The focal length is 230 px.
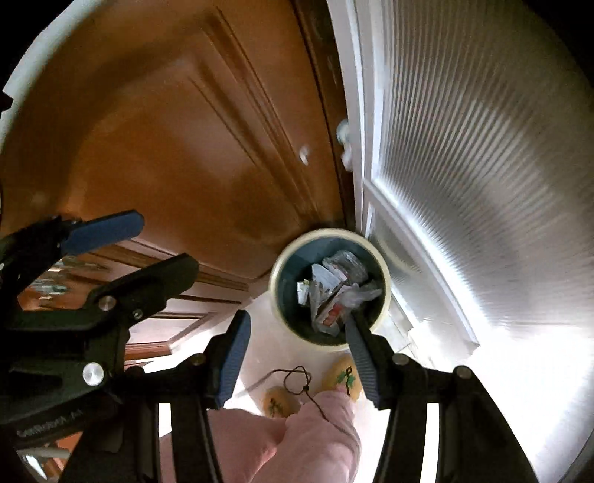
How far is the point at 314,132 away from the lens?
255 millimetres

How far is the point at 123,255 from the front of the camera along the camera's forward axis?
231 mm

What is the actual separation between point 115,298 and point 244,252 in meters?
0.374

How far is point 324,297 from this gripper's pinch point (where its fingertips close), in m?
0.417

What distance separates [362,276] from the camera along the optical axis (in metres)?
0.510

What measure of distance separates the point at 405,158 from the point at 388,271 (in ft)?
0.955

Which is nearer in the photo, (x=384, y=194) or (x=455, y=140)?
(x=455, y=140)

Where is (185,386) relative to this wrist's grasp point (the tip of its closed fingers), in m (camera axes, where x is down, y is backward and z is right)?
(0.007, 0.071, -0.038)

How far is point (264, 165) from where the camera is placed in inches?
10.56

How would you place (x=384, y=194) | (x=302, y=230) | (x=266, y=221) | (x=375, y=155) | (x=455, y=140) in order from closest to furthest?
(x=455, y=140) < (x=375, y=155) < (x=384, y=194) < (x=266, y=221) < (x=302, y=230)

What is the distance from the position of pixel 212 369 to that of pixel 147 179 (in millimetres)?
198

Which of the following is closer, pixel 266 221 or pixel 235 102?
pixel 235 102

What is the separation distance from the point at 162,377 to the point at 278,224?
373 millimetres

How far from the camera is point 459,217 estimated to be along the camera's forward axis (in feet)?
0.473

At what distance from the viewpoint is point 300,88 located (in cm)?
18.6

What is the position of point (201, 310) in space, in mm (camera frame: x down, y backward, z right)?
(142, -536, -247)

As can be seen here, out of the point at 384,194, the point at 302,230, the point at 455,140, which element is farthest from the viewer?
the point at 302,230

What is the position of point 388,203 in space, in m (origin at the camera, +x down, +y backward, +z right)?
(-0.061, -0.246, 0.105)

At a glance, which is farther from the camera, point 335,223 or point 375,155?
point 335,223

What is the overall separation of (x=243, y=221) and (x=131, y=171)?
0.205m

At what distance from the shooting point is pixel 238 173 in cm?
25.7

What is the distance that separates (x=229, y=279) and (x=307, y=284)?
7.58 inches

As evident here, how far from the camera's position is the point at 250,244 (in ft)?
1.389

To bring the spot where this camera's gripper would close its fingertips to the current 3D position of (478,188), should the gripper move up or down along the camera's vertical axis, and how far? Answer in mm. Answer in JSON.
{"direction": "up", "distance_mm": 79}

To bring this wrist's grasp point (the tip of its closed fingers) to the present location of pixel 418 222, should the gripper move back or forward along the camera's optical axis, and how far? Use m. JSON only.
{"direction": "forward", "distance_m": 0.089}

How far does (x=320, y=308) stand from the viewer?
0.539 meters

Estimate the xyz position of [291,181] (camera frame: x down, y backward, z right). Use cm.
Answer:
(-11.0, -32.6, -1.0)
